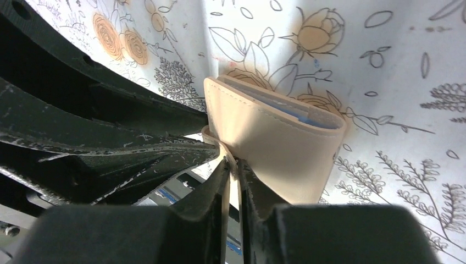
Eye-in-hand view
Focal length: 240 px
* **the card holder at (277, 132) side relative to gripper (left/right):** right
